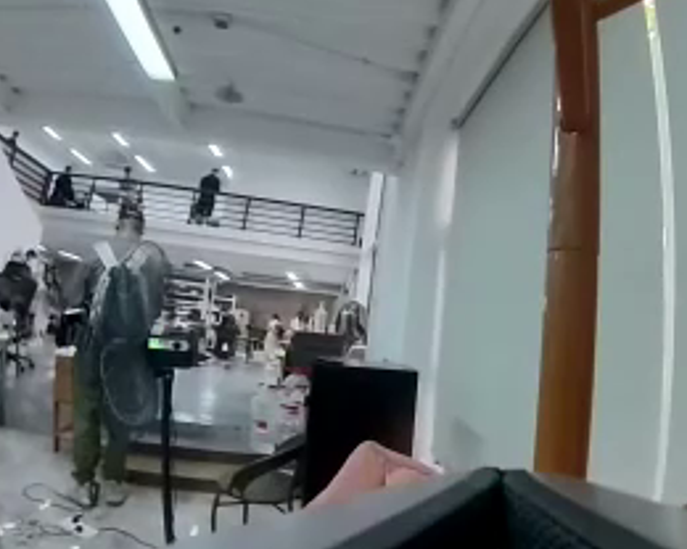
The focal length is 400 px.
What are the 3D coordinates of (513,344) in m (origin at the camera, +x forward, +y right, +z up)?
(1.292, 0.580, -0.250)

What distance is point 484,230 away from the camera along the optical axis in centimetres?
173.7

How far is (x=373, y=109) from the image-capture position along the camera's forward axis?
310.3 cm

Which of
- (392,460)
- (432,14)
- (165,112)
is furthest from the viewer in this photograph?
(165,112)

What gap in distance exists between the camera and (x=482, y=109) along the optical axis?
1997 millimetres

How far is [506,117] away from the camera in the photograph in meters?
1.649

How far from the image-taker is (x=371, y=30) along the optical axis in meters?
2.223

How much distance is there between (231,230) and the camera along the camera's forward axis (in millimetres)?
4584

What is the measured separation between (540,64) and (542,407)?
5.276ft

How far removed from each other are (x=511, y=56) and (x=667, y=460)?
1.842m

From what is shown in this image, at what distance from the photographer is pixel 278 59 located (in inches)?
104.63

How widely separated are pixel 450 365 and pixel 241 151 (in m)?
2.607

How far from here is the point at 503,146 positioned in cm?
162.4

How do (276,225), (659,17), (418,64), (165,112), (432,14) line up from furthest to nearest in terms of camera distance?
(276,225), (165,112), (418,64), (432,14), (659,17)

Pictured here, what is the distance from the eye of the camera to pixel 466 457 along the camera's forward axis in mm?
1613

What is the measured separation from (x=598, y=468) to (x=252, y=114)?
140.33 inches

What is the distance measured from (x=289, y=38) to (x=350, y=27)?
16.45 inches

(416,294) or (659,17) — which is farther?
(416,294)

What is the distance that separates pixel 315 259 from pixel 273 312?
76.6 cm

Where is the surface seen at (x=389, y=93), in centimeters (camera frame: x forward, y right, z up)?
(283.2, 28.1, 133.1)

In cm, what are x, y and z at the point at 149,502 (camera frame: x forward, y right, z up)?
(244.4, -132.4, -141.0)

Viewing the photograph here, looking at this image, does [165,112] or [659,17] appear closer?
[659,17]
